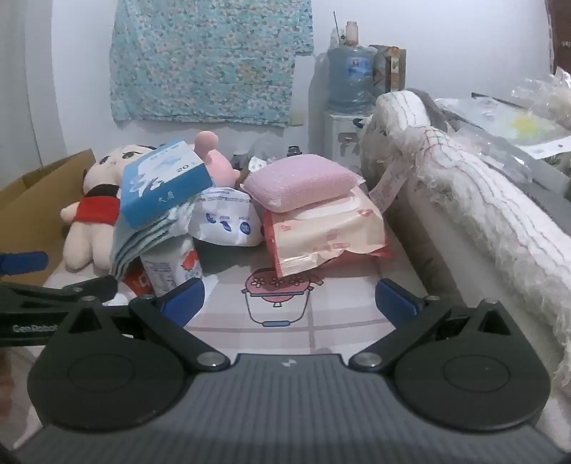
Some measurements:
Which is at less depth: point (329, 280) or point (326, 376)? Point (326, 376).
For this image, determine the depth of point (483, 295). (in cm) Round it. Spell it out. Seventeen centimetres.
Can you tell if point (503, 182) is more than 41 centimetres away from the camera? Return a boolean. False
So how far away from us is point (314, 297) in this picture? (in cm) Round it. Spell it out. Twenty-eight centimetres.
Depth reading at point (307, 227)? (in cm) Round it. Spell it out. Twenty-nine centimetres.
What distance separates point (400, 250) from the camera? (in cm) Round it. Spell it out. Thirty-three centimetres.
